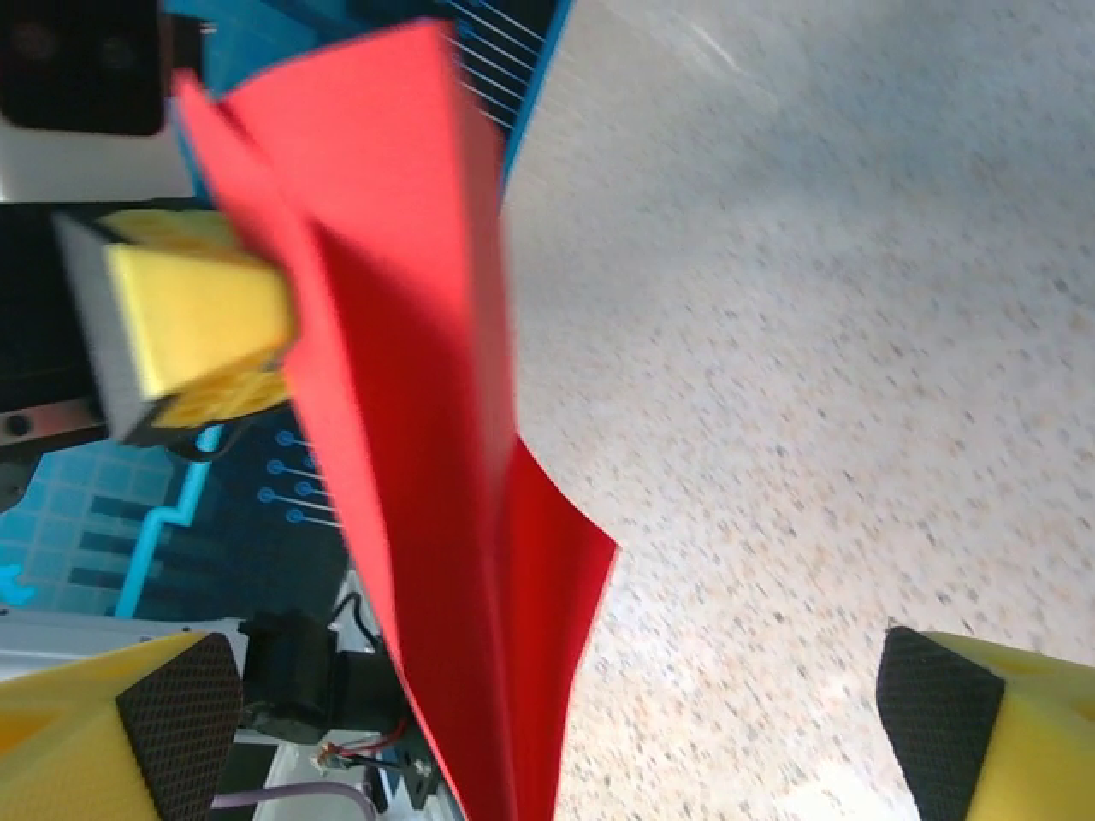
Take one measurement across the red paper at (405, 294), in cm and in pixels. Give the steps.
Physical size ~ 13.9 cm
Edges: (312, 54), (565, 708)
Size in the image = sqrt((565 - 312)**2 + (708 - 54)**2) = 701 px
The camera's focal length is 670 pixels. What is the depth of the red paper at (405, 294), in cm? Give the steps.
Depth = focal length * physical size / size in the image = 670 * 13.9 / 701 = 13.3 cm
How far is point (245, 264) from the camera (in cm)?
14.2
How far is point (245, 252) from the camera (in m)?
0.151
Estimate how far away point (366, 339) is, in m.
0.127
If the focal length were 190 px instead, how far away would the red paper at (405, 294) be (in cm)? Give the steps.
Depth = focal length * physical size / size in the image = 190 * 13.9 / 701 = 3.8 cm
